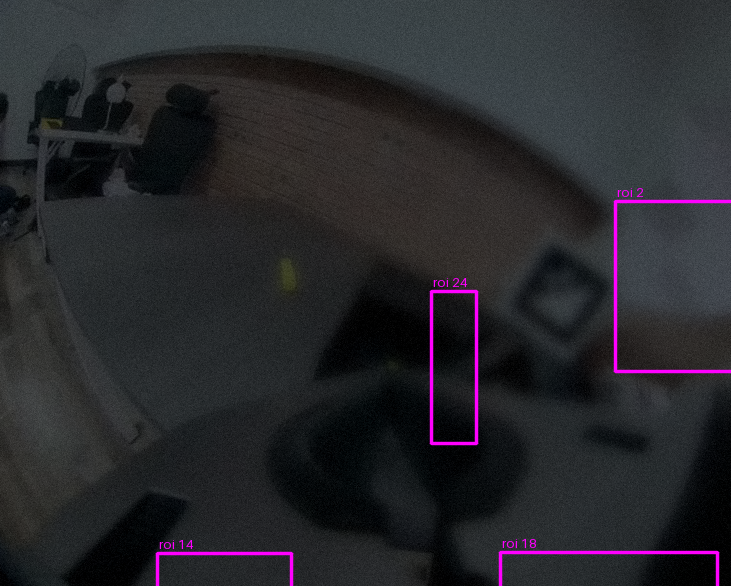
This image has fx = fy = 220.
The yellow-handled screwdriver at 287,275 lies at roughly 33.4 cm from the camera.
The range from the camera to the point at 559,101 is 46.6 cm.
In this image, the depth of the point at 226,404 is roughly 15.1 cm.
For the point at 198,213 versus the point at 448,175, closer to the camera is the point at 198,213.
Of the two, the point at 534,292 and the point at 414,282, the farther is the point at 414,282.
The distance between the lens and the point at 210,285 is 25.6 cm.
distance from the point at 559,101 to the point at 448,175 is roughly 60.0 cm
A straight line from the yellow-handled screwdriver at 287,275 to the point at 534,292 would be 31.9 cm long.
